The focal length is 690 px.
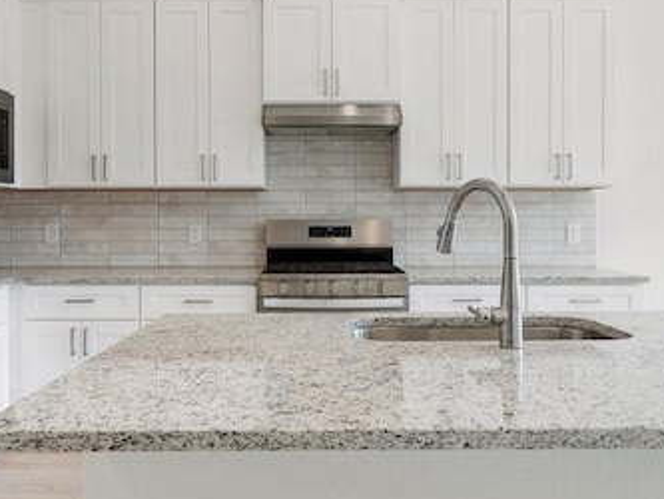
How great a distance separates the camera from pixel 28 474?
10.3 ft

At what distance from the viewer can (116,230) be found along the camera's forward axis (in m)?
3.97

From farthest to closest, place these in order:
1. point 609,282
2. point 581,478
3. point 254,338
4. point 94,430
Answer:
point 609,282, point 254,338, point 581,478, point 94,430

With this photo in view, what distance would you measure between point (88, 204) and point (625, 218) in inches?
122

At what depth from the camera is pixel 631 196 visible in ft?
13.1

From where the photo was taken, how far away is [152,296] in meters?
3.40

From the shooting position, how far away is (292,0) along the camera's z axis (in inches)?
138

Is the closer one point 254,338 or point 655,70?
point 254,338

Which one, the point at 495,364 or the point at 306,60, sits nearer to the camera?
the point at 495,364

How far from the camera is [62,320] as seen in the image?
11.3 ft

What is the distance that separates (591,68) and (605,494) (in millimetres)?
2901

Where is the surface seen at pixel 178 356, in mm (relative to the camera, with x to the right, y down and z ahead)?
(-307, 212, 1396)

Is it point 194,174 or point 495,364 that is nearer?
point 495,364

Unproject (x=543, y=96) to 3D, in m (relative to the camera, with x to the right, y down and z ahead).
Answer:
(1.11, -0.80, 3.58)

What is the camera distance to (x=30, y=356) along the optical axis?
3.44 m

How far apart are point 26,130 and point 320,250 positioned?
169cm

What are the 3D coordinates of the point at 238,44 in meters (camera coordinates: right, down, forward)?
(-0.49, -1.08, 3.59)

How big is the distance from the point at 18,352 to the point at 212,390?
2.69 meters

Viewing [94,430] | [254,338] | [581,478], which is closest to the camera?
[94,430]

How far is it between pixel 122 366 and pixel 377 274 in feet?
7.14

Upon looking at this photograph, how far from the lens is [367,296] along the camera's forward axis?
3345mm

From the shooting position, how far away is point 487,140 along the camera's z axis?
3.59 metres

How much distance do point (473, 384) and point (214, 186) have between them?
2.71 m
